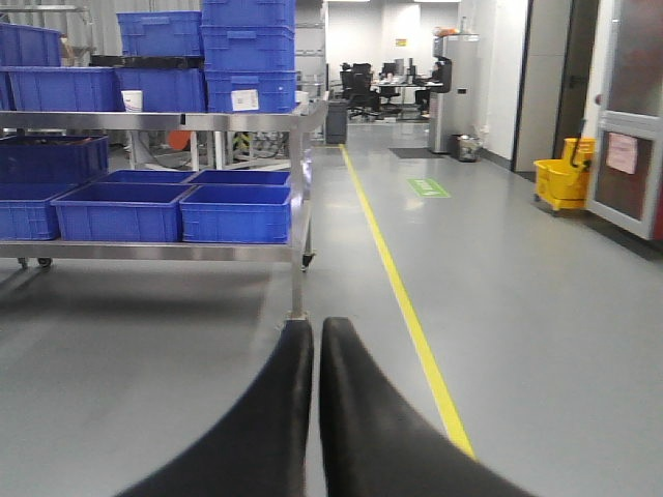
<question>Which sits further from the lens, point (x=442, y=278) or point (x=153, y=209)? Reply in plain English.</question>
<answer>I think point (x=442, y=278).</answer>
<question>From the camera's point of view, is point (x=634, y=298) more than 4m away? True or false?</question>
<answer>false</answer>
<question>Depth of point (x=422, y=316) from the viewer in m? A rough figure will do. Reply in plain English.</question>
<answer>It's about 2.2m away.</answer>
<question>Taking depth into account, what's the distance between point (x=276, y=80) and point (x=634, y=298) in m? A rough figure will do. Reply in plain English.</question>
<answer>Around 2.0m.</answer>
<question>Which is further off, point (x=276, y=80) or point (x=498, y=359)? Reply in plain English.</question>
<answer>Point (x=498, y=359) is further.</answer>
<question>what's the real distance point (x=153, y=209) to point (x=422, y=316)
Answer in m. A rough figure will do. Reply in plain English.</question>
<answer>~1.2m</answer>
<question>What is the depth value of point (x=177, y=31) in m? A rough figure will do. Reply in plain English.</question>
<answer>Roughly 1.6m from the viewpoint.</answer>
